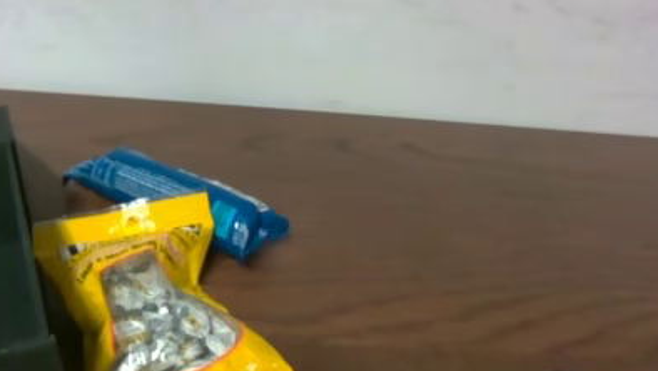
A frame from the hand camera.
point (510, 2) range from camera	585 mm
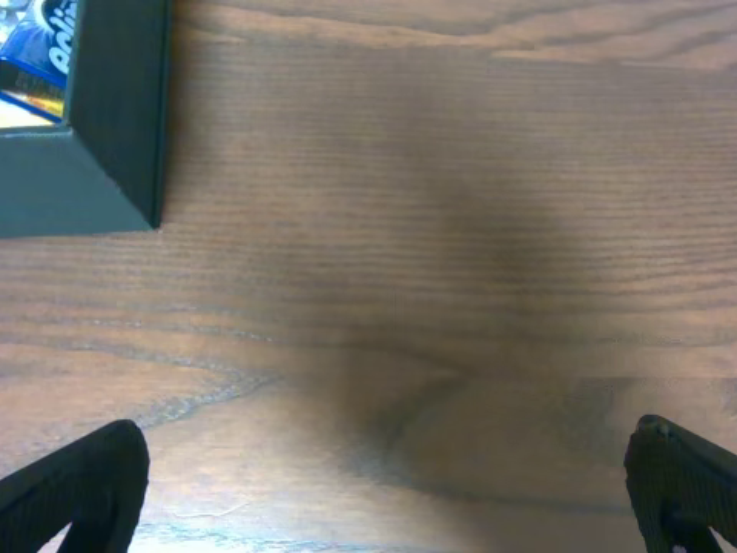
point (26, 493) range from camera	68 mm
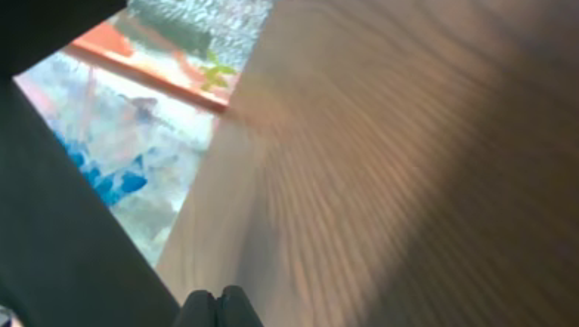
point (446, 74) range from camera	292 mm
